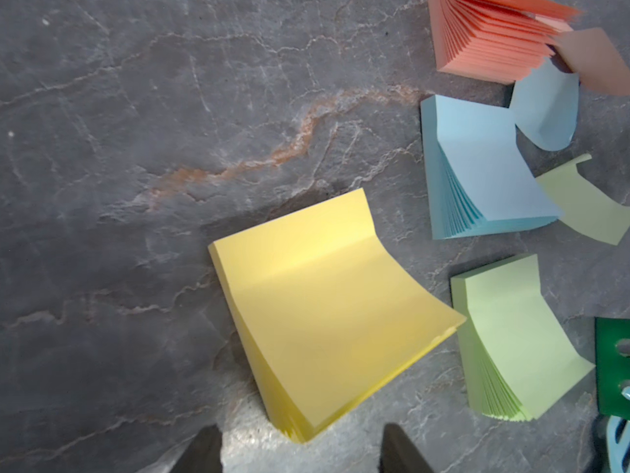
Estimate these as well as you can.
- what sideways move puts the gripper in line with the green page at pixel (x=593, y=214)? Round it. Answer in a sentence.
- The side-to-side move that centers the gripper on the green page at pixel (x=593, y=214) is 26 cm right.
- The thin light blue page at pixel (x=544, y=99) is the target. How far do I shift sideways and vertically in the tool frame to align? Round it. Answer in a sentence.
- To center the thin light blue page at pixel (x=544, y=99) on the tool axis, the gripper moves 19 cm right and 8 cm up.
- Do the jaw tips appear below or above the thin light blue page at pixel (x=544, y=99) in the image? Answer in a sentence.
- In the image, the jaw tips are below the thin light blue page at pixel (x=544, y=99).
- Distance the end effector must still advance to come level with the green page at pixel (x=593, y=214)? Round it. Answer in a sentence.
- The fingertips would come level with the green page at pixel (x=593, y=214) after a forward move of 20 cm.
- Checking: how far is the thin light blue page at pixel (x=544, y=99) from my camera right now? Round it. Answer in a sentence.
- The thin light blue page at pixel (x=544, y=99) lies at roughly 25 cm from the camera.
